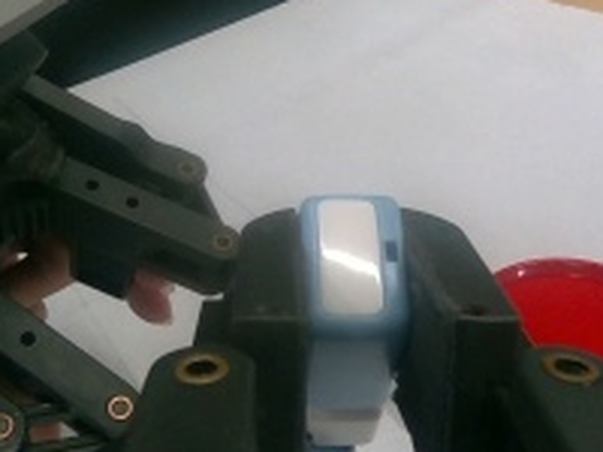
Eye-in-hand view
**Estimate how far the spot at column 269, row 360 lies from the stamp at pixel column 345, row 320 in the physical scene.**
Roughly 0.6 inches.

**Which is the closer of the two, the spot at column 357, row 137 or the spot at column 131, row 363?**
The spot at column 131, row 363.

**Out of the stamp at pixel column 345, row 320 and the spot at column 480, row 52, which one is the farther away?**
The spot at column 480, row 52.

